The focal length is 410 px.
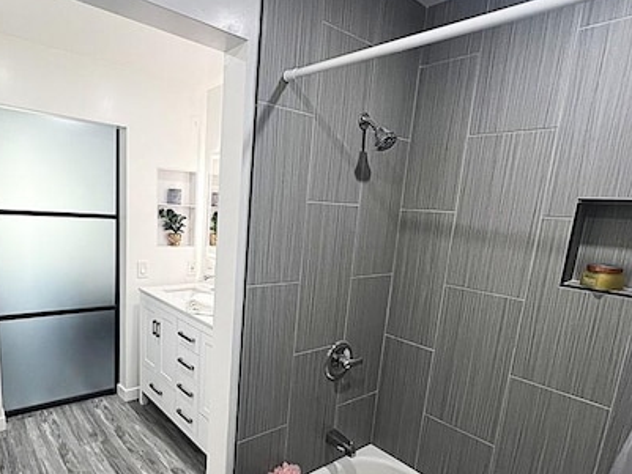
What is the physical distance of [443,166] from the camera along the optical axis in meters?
2.01

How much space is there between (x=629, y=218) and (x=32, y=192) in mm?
3174

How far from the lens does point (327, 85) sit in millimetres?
1699

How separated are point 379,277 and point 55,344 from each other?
2.42 m

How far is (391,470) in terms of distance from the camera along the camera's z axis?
79.7 inches

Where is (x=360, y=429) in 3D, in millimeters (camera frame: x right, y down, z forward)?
(221, 1015, 2093)

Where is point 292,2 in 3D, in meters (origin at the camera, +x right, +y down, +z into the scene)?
(-0.10, -0.81, 1.55)

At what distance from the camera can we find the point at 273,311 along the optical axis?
63.2 inches

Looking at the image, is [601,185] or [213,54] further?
[213,54]

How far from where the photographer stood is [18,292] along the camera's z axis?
255cm

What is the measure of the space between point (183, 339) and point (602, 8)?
2396 mm

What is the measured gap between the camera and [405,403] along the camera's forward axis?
6.77 ft

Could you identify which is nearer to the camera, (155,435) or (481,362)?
(481,362)

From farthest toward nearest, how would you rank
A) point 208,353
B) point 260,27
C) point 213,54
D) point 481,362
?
point 213,54 → point 208,353 → point 481,362 → point 260,27

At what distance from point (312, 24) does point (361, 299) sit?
117 centimetres

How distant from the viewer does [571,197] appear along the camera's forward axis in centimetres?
167

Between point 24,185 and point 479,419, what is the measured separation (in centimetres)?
301

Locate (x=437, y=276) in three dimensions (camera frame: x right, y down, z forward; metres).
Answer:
(0.54, 0.20, 2.00)

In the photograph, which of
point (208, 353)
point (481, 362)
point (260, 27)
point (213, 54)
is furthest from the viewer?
point (213, 54)

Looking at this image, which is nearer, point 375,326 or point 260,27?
point 260,27

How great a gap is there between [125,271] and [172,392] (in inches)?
40.5

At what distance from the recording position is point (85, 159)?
282 centimetres

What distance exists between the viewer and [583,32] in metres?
1.68
